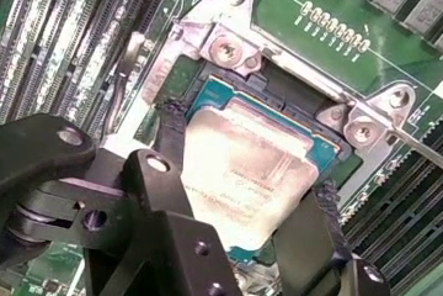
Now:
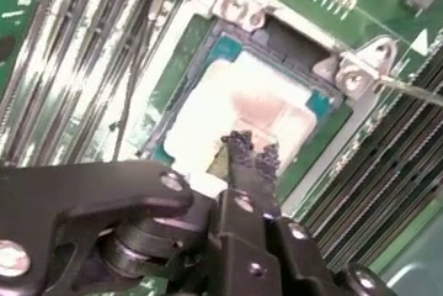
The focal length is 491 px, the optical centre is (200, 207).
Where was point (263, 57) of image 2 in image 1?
[259, 104]
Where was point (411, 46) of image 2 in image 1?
[433, 92]
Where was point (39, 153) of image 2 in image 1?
hidden
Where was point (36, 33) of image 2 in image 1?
out of view
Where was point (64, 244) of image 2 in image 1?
on the gripper
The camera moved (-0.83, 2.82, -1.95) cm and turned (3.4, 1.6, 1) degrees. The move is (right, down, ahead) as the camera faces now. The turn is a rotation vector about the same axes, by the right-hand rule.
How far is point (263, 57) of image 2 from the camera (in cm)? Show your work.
Same point in image 1: (259, 104)
Lens distortion: small
Corrected for the turn = (259, 104) rotated by (-3.4, -1.6, -1) degrees = (243, 133)
Disparity in y = 133 - 57 = 76 px
Pixels from centre = 133 - 207 = -74 px
Depth = (focal length × move down - pixels from centre × move ahead) / disparity = (491 × 2.82 - (-74) × (-1.95)) / 76 = (1384.62 - 144.3) / 76 = 1240.32 / 76 = 16.3 cm
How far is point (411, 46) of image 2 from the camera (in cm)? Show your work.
Same point in image 1: (433, 92)
Lens distortion: small
Corrected for the turn = (433, 92) rotated by (-3.4, -1.6, -1) degrees = (412, 120)
Disparity in y = 120 - 46 = 74 px
Pixels from centre = 120 - 207 = -87 px
Depth = (focal length × move down - pixels from centre × move ahead) / disparity = (491 × 2.82 - (-87) × (-1.95)) / 74 = (1384.62 - 169.65) / 74 = 1214.97 / 74 = 16.4 cm
